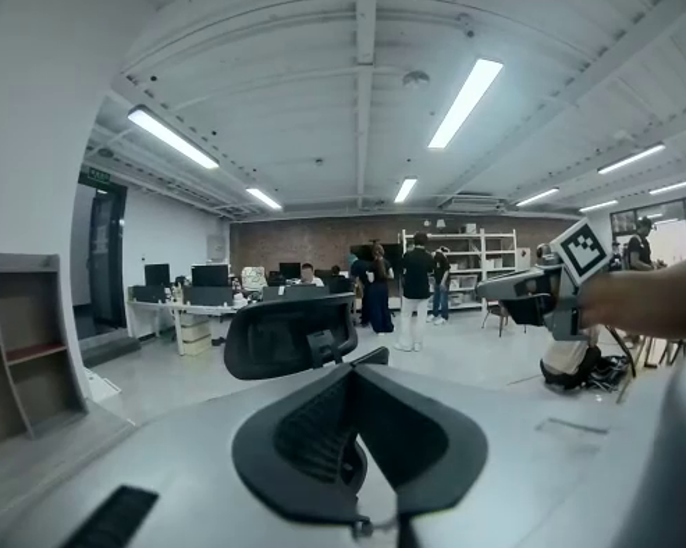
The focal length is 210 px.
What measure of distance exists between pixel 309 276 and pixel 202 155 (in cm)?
199.4

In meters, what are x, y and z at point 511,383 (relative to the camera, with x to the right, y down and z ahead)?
(1.752, 1.172, 1.728)

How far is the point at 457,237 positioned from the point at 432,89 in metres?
3.777

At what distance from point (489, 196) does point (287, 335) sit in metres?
5.707

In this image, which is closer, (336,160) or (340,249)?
(336,160)

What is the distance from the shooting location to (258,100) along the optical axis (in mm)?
1687

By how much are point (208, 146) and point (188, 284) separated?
1.995m

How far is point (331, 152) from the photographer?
286.9cm

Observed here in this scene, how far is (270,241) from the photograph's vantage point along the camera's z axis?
518.8 cm

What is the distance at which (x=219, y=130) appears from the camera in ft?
6.741

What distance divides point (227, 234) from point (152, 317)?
110.57 inches

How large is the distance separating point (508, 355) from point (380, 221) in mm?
3796

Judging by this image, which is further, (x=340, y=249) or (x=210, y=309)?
(x=340, y=249)

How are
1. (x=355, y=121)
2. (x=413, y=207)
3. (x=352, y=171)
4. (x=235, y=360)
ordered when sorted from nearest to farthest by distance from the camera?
1. (x=235, y=360)
2. (x=355, y=121)
3. (x=352, y=171)
4. (x=413, y=207)

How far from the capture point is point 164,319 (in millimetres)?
3518

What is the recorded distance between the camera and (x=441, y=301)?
404.7cm

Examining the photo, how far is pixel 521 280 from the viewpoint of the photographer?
9.24 inches

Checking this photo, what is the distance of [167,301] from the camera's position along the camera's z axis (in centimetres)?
267.1

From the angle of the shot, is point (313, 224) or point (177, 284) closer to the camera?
point (177, 284)

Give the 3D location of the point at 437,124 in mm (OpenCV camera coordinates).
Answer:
(927, -1460, 1675)

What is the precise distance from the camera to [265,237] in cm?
519.1

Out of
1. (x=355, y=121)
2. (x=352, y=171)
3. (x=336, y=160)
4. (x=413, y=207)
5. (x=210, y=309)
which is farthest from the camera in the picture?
(x=413, y=207)

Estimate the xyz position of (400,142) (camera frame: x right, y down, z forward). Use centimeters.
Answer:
(80.0, -184.2, 258.4)
